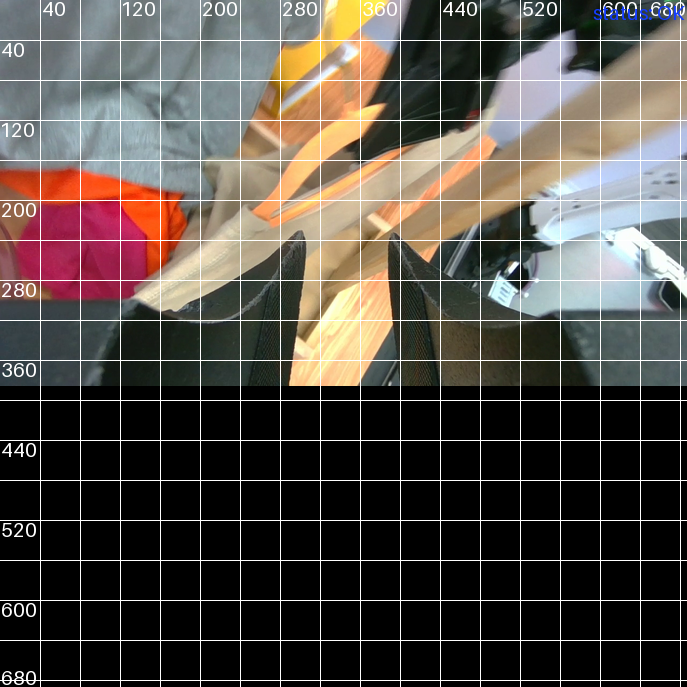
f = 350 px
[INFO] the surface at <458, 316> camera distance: 6.7 centimeters.
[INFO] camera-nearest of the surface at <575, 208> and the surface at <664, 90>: The surface at <664, 90>.
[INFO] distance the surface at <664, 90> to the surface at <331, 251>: 48.6 centimeters.
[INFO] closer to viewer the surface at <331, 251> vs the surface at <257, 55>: The surface at <257, 55>.
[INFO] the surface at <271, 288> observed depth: 8.8 centimeters.
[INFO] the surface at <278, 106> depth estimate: 60.9 centimeters.
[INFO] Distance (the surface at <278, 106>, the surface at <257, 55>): 20.8 centimeters.
